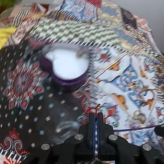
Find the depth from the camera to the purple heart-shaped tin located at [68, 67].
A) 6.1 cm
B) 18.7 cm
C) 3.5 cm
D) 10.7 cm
B

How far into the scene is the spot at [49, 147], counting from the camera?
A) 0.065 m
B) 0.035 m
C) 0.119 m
A

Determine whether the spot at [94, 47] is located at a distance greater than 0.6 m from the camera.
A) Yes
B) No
B

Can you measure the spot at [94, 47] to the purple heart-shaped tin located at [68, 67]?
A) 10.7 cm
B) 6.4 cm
A

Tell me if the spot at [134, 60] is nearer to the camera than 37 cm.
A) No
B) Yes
B

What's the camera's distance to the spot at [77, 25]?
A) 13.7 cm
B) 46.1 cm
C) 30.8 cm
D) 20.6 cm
C

